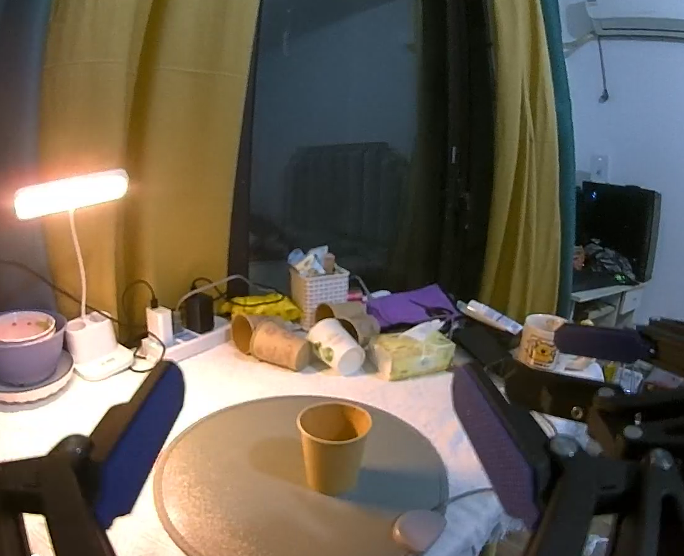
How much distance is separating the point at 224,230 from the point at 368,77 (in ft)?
2.377

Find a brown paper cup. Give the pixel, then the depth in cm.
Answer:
(333, 447), 31.7 cm

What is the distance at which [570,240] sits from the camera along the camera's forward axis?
1166 millimetres

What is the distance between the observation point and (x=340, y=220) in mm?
1108

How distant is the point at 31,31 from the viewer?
13.37 inches

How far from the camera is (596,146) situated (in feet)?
5.761

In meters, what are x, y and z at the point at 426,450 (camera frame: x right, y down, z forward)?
(0.103, 0.205, 0.416)

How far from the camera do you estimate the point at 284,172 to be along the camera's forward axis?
0.937 metres

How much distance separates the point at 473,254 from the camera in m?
1.319

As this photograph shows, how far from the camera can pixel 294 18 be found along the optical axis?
2.766ft

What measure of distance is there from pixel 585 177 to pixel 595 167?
0.283 feet

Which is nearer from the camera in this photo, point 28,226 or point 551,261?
point 28,226

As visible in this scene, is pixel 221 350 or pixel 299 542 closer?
pixel 299 542

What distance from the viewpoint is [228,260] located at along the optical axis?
75.4 centimetres

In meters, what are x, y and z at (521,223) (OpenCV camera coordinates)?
(0.612, -0.178, 1.188)

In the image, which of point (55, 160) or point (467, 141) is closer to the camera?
point (55, 160)

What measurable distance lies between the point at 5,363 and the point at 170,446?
0.269 m

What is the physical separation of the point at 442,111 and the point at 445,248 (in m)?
0.499

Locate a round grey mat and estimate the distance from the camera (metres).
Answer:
(243, 517), 0.299 metres
